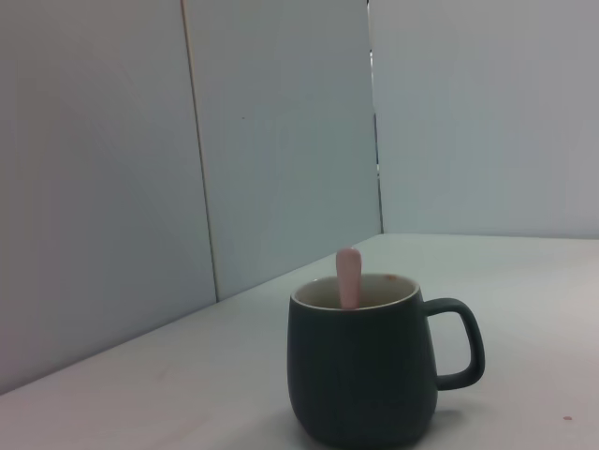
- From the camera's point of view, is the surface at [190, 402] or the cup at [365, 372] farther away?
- It would be the surface at [190, 402].
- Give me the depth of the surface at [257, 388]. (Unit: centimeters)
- Somewhere near 42.6 cm.
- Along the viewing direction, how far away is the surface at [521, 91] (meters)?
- About 0.795 m.
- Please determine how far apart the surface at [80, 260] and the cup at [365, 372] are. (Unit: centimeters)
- Estimated: 30.2 cm.
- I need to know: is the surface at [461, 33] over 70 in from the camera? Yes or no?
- No.
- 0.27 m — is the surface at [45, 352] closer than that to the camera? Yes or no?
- No.
